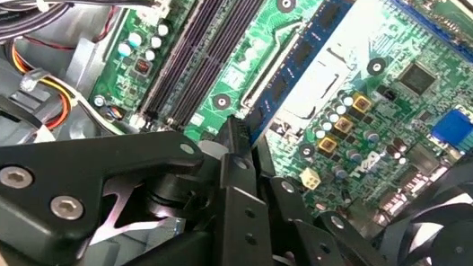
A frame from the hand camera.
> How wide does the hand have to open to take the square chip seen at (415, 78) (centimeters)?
about 1.4 centimeters
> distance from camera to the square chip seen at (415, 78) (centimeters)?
about 23.7 centimeters
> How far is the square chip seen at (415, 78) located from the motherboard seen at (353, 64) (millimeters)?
about 44 millimeters
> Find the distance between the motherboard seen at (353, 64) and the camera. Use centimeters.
about 23.4 centimeters
